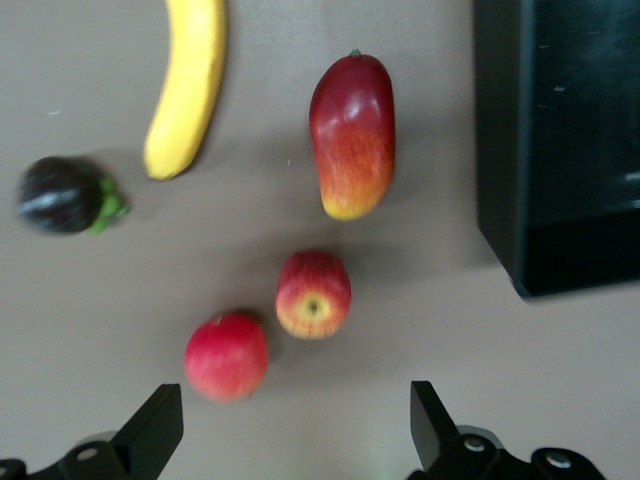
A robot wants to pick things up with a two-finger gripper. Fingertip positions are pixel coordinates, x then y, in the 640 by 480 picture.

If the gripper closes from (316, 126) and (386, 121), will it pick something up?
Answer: No

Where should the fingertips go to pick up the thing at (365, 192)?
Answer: [[299, 144], [405, 134]]

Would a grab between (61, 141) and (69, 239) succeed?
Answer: Yes

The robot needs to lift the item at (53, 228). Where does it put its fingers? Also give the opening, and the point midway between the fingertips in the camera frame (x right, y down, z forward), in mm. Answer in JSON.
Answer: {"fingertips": [[26, 159], [110, 229]], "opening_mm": 79, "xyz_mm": [-205, -39, 312]}

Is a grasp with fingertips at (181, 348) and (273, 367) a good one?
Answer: Yes

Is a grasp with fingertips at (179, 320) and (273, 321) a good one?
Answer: No

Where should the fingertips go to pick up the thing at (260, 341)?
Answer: [[182, 340], [274, 365]]

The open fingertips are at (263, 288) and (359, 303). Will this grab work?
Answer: Yes

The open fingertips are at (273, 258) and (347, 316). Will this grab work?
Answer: Yes

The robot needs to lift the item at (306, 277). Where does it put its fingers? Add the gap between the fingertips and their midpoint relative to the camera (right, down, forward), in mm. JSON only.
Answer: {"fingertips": [[266, 287], [360, 289]], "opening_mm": 84, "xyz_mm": [-8, 39, 344]}

